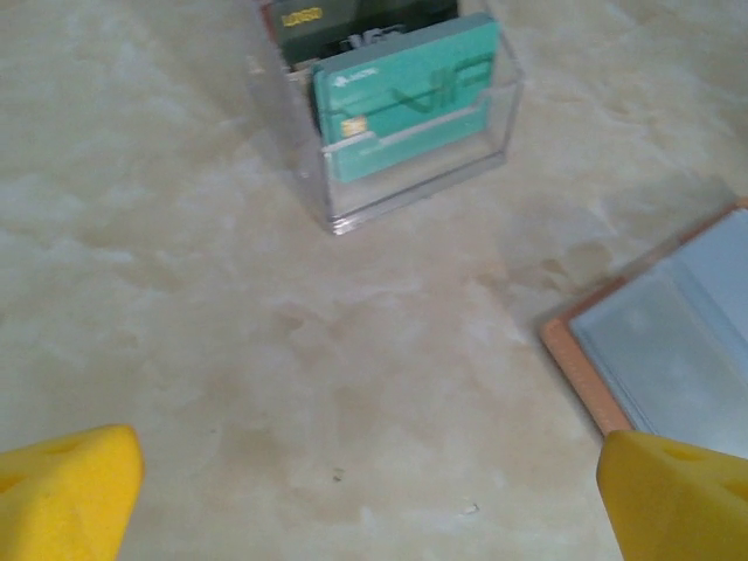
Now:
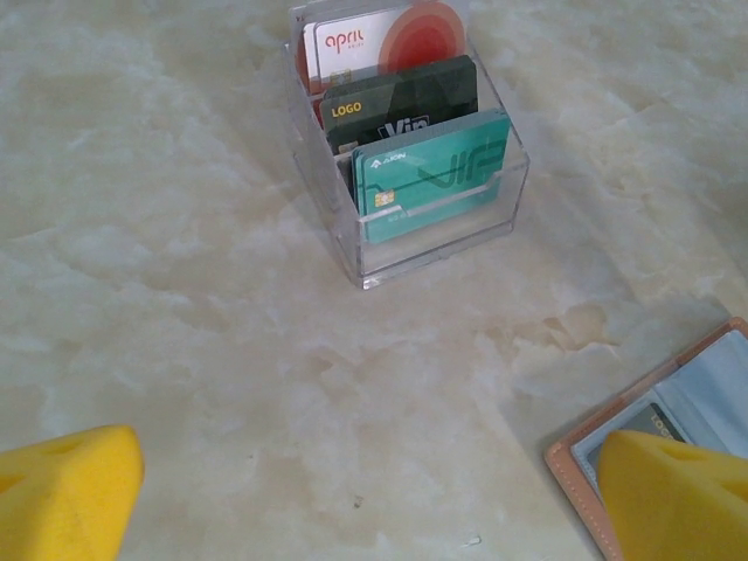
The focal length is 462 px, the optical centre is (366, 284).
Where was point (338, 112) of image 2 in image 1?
[291, 20]
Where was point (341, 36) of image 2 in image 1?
out of view
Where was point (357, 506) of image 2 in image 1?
[337, 480]
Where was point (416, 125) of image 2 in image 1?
[387, 36]
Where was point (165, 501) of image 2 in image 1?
hidden
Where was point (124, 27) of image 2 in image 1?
out of view
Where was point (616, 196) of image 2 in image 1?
[618, 122]
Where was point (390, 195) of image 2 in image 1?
[361, 122]
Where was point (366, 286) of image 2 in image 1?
[338, 232]
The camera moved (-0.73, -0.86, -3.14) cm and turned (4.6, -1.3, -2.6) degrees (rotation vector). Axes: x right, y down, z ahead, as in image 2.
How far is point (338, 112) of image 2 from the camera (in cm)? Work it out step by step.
In image 1: (291, 20)
Lens distortion: small
Corrected for the turn = (291, 20) rotated by (-4.6, 1.3, 2.6) degrees = (315, 65)
Shift in y = 65 - 112 = -47 px
Pixels from centre = 65 - 284 = -219 px
Depth = (focal length × move down - pixels from centre × move ahead) / shift = (462 × (-0.86) - (-219) × (-3.14)) / (-47) = (-397.32 - 687.66) / (-47) = -1084.98 / (-47) = 23.1 cm
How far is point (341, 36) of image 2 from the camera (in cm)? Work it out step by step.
In image 1: out of view, so can't triangulate
Depth by eye ≈ 21.9 cm
